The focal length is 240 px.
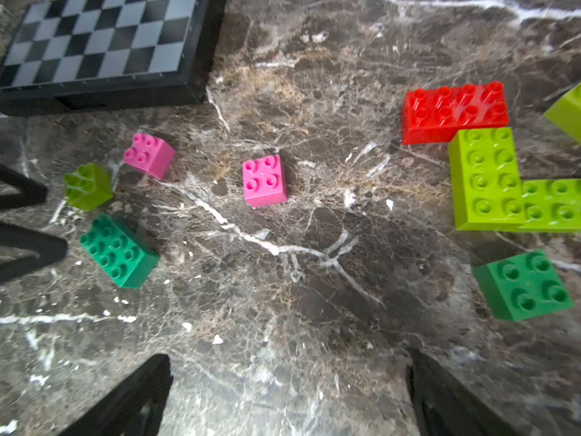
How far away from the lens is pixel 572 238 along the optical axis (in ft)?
0.529

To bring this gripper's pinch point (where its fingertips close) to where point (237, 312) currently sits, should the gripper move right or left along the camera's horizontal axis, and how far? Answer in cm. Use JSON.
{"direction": "left", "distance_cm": 4.1}

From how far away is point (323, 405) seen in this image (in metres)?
0.160

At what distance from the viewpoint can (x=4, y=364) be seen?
214mm

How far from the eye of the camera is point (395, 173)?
7.70 inches

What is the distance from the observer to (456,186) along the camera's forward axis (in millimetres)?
177

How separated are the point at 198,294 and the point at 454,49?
29.2cm

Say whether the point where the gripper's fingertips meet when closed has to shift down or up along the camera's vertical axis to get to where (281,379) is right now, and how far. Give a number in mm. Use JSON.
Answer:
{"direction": "down", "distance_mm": 52}

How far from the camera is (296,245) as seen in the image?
0.639ft

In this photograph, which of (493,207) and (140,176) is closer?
(493,207)

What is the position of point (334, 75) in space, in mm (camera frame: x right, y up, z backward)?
(41, 125, -234)

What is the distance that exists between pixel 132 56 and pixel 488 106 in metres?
0.325

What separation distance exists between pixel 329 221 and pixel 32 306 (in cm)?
28.9

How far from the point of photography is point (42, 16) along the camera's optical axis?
1.022 ft

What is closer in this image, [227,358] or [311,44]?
[227,358]

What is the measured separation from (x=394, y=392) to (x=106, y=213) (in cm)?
28.6

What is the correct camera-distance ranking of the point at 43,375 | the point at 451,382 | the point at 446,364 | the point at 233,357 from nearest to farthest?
the point at 451,382 → the point at 446,364 → the point at 233,357 → the point at 43,375

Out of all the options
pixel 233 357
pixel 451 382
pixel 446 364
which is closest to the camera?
pixel 451 382

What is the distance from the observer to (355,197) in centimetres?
19.7

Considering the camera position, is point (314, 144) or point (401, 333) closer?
point (401, 333)

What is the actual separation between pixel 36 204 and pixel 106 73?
0.143 m

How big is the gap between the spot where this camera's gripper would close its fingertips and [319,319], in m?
0.086

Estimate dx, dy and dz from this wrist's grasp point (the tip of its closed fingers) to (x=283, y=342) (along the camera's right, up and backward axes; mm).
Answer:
(-4, -31, -82)

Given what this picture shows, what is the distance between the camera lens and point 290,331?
0.177m

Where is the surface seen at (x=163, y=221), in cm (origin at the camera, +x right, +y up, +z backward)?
(-11.8, -0.4, -22.5)

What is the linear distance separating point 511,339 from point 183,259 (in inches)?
9.44

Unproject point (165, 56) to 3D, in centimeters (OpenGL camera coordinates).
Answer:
(-12.5, 14.9, -24.4)
